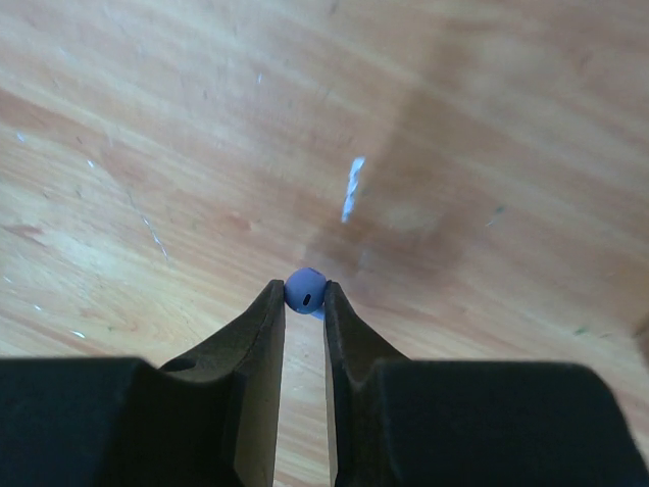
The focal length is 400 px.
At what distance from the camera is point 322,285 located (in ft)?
0.474

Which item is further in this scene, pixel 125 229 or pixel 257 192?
pixel 125 229

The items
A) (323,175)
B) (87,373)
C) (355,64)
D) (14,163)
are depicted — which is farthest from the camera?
(14,163)

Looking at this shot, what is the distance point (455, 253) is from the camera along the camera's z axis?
0.148m

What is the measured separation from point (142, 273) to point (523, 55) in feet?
0.572

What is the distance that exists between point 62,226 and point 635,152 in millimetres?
221

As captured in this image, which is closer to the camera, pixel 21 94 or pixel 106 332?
pixel 21 94

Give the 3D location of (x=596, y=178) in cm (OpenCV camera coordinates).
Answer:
(8.5, -2.0, 12.2)

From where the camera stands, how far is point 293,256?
16.3 centimetres

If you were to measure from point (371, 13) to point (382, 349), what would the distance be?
8.9 centimetres

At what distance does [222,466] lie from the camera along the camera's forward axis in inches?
2.42

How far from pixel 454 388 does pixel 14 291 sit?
0.845ft

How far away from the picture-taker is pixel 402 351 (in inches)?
7.21

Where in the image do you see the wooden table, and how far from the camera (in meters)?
(458, 151), 0.126 meters

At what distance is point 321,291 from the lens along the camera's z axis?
14.4cm

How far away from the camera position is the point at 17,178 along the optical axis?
16.8 centimetres

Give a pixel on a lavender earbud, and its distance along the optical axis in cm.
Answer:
(305, 289), 14.0 cm

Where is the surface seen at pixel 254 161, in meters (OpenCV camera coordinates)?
(-0.025, -0.029, 0.142)

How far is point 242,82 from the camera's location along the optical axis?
0.414 feet
